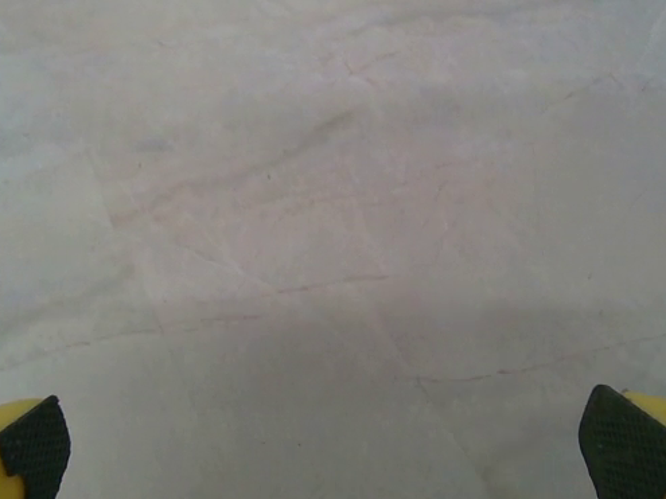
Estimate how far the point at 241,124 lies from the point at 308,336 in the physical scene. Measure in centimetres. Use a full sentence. The point at 308,336 and the point at 241,124 sit about 9.0 cm from each other.
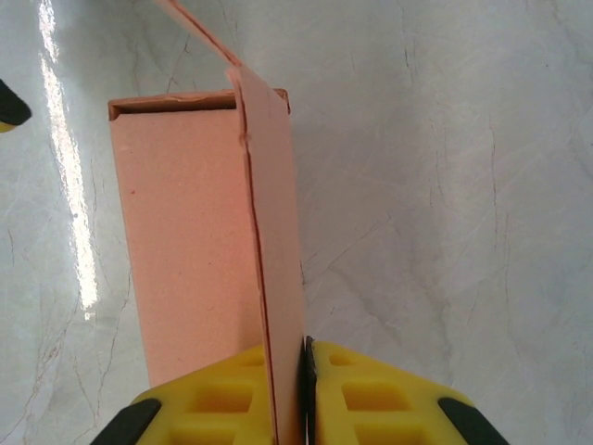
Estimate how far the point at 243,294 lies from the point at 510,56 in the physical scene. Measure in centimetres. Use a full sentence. The point at 510,56 and the point at 243,294 sit about 18.9 cm from each other.
